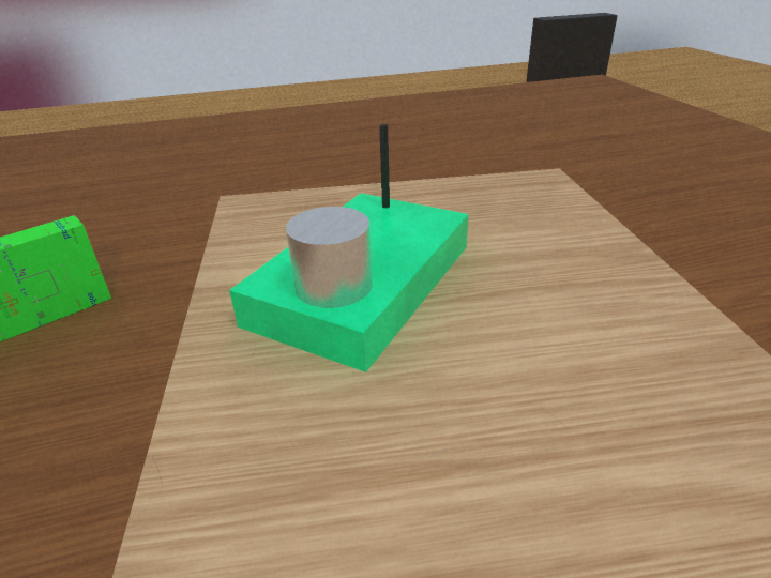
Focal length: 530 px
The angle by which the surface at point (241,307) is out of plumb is 0°.
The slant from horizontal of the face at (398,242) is 0°.
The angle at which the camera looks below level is 34°.
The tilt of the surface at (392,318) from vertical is 0°.
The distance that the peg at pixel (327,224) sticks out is 3.9 cm.
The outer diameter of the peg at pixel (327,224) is 4.5 cm.
